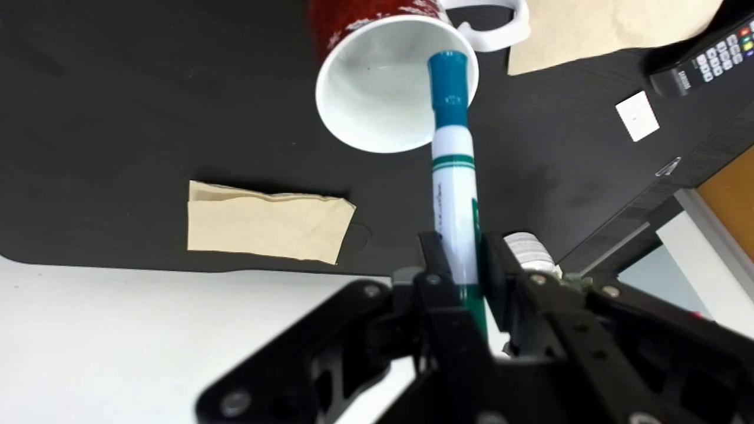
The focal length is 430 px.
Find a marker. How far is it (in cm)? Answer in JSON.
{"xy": [454, 174], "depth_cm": 16.7}
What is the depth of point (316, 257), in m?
0.533
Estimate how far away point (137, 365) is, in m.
0.504
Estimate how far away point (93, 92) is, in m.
0.320
